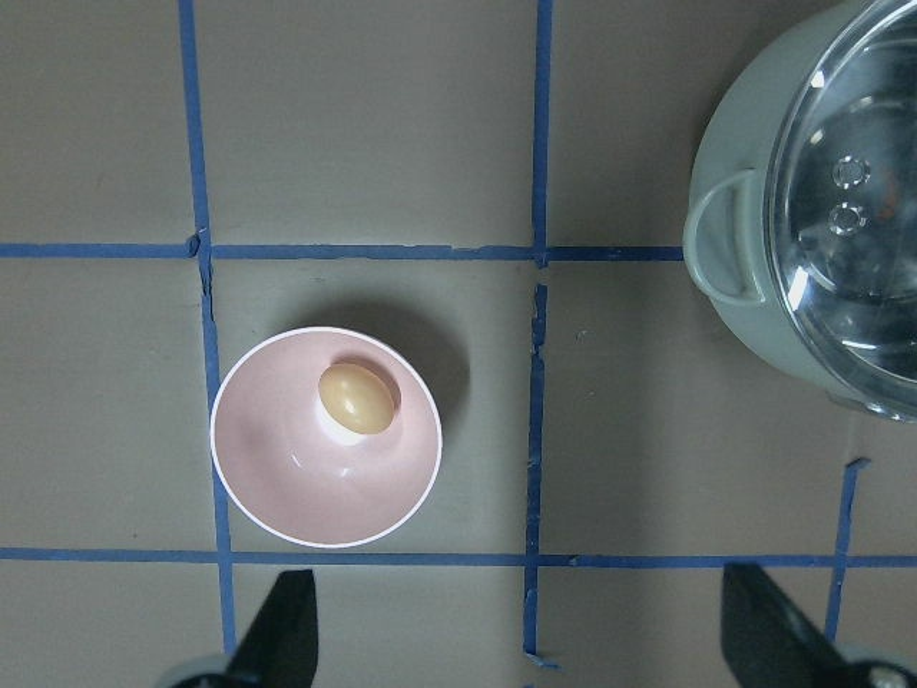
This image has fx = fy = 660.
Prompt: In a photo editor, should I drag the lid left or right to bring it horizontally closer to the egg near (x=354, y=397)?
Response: left

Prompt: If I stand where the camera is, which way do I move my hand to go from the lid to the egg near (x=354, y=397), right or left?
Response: left

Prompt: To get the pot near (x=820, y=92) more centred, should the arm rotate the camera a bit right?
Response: yes

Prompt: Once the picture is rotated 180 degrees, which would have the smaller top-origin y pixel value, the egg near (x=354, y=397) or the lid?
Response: the egg

